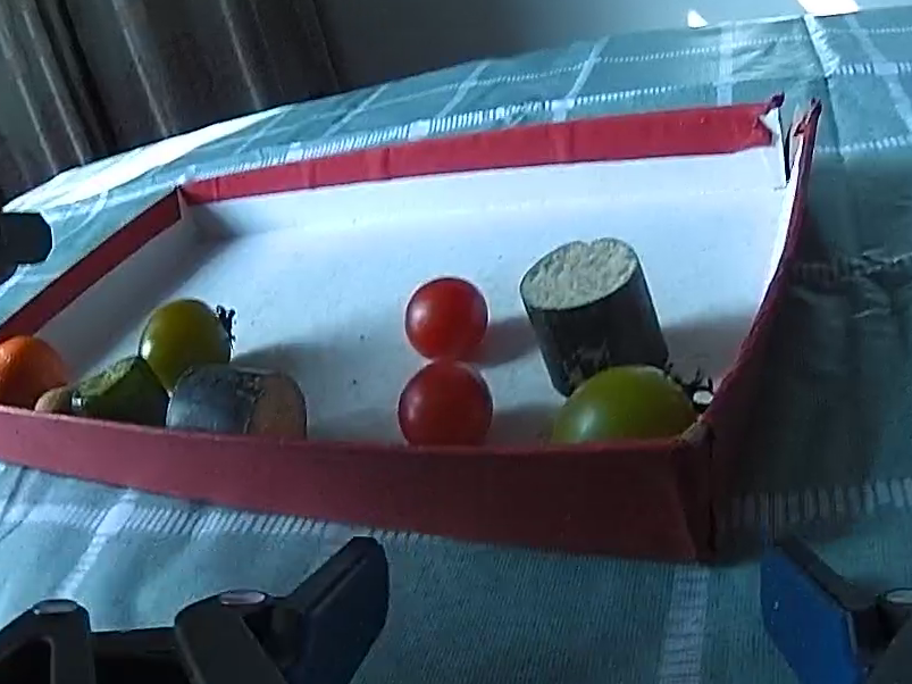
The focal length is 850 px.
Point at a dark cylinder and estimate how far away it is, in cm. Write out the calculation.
Location: (587, 303)
Endpoints: (534, 331), (649, 294)
Apparent size = sqrt((649 - 534)**2 + (331 - 294)**2) = 121 px
True size ~ 3.1 cm
Distance = focal length * true size / apparent size = 850 * 3.1 / 121 = 21.8 cm
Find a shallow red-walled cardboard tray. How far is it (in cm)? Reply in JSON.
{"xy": [638, 498], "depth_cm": 16.9}
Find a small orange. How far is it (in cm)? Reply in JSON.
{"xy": [19, 369], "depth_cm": 27.8}
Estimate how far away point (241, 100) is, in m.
1.21
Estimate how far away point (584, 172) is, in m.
0.34
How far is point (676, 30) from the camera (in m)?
0.58
